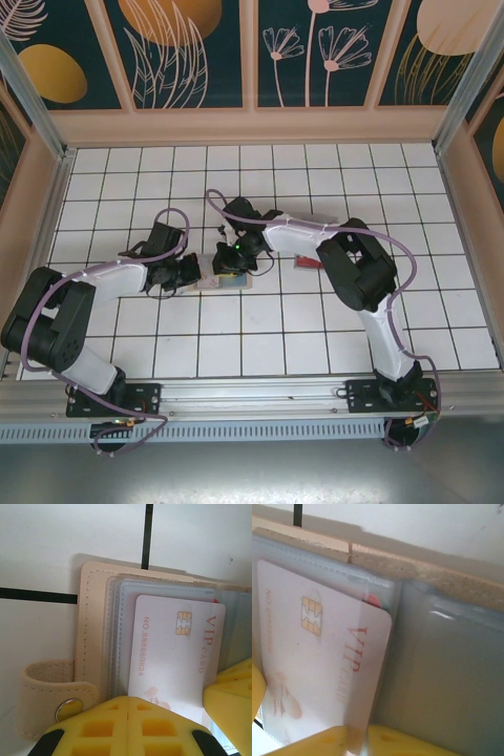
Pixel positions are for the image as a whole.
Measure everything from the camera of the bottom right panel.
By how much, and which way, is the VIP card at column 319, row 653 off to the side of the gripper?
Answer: 1.3 centimeters left
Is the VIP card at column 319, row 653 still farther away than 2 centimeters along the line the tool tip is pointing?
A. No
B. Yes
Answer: A.
